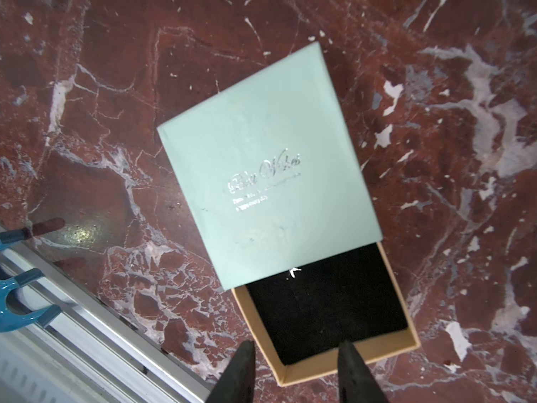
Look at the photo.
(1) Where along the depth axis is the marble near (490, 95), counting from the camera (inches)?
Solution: Its depth is about 5.1 in.
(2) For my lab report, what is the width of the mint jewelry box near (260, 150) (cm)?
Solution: It's about 9.0 cm across.
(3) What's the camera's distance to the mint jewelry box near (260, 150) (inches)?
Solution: Approximately 4.7 in.
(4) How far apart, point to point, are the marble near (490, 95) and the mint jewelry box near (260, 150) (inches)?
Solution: Approximately 5.0 in.
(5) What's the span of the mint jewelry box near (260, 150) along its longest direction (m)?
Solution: Approximately 0.157 m.
